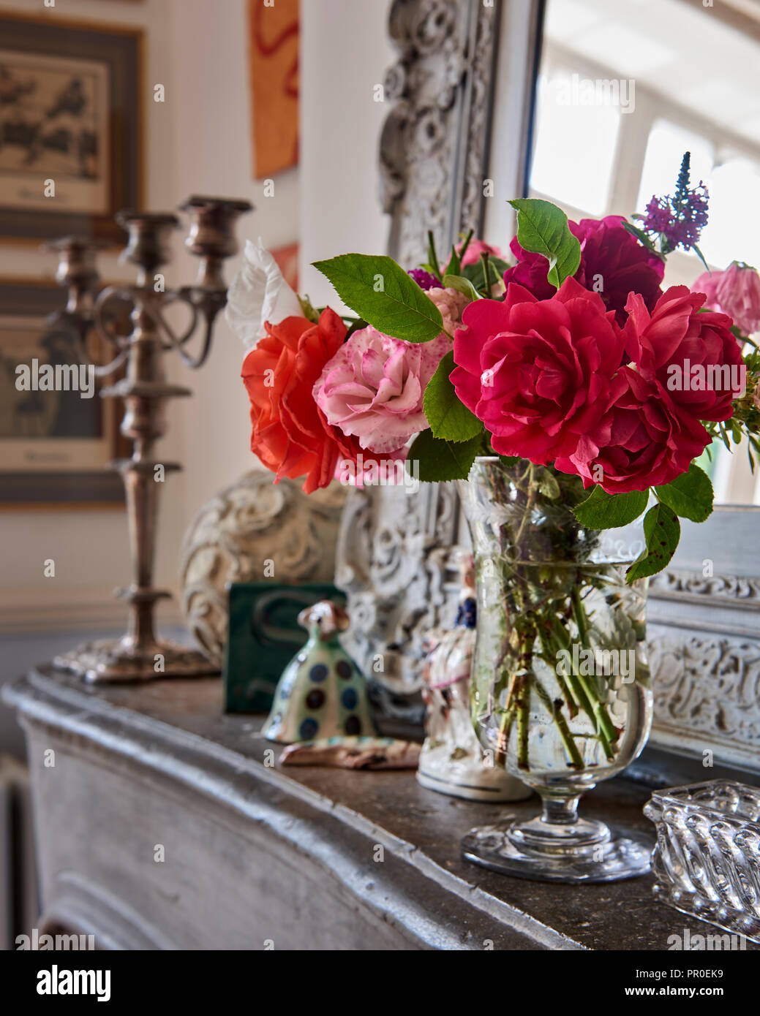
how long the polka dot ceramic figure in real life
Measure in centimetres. roughly 10.3 cm
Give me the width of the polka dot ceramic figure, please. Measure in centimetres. roughly 6.5 cm
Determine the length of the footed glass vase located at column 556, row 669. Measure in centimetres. roughly 23.7 cm
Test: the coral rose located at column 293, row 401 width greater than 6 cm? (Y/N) Y
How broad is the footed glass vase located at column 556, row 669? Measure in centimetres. roughly 9.8 cm
